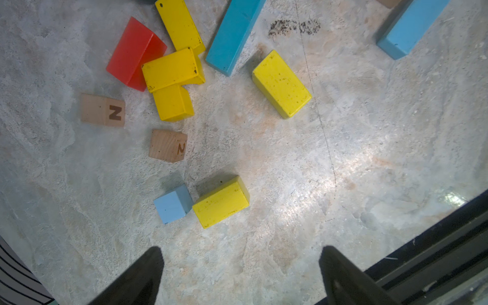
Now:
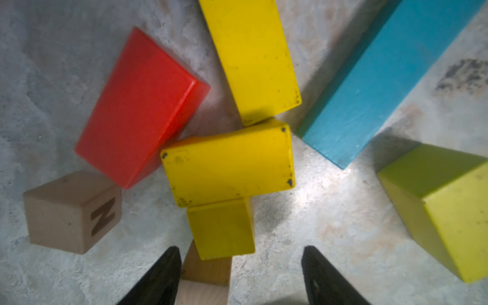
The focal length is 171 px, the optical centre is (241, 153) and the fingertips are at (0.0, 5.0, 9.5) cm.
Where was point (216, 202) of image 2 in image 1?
[165, 87]
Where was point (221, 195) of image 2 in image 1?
[167, 82]
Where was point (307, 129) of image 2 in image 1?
[206, 55]
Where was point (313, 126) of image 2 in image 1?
[208, 54]
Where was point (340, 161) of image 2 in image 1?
[224, 67]
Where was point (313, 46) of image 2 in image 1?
[210, 23]
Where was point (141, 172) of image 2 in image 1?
[134, 77]
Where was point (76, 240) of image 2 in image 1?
[102, 116]
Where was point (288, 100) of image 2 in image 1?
[196, 42]
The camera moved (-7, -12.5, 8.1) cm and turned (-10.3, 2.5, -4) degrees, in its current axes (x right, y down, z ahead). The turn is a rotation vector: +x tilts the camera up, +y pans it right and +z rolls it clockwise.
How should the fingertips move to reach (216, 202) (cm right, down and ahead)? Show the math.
Match in image 1: (165, 87)
Lens distortion: small, but non-square pixels can throw off triangulation
Depth by eye ≈ 8.3 cm
Right of the camera ≈ -1.2 cm
Down from the camera ≈ 2.2 cm
From the fingertips = (right, down, depth) − fingertips = (-1.2, 2.2, 8.3) − (0.0, 5.0, 9.5) = (-1.2, -2.8, -1.2) cm
Is that point where the fingertips would close? no
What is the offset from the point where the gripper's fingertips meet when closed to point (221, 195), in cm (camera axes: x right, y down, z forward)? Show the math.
Match in image 1: (167, 82)
Lens distortion: small, but non-square pixels can throw off triangulation
Depth by eye ≈ 8.1 cm
Right of the camera = (x − centre x) × depth / focal length = (221 − 241) × 8.1 / 171 = -0.9 cm
Down from the camera = (y − centre y) × depth / focal length = (195 − 153) × 8.1 / 171 = 2.0 cm
From the fingertips = (right, down, depth) − fingertips = (-0.9, 2.0, 8.1) − (0.0, 5.0, 9.5) = (-0.9, -3.0, -1.4) cm
Is that point where the fingertips would close? no
